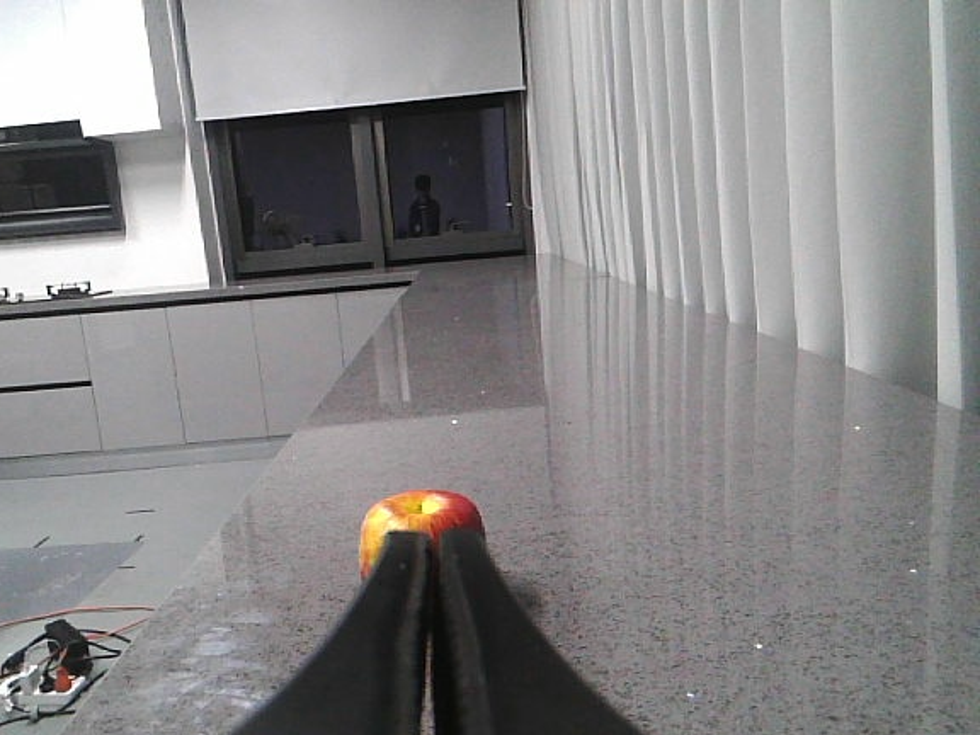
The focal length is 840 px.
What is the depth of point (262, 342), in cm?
401.1
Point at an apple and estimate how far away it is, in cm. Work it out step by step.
Location: (422, 511)
Edges: (361, 542), (471, 502)
Size in pixels = sqrt((471 - 361)^2 + (542 - 502)^2) = 117 px
Physical size ≈ 6.5 cm
Depth = focal length * physical size / size in pixels = 840 * 6.5 / 117 = 46.7 cm
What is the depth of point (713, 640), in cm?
41.5
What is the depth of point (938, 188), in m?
0.789
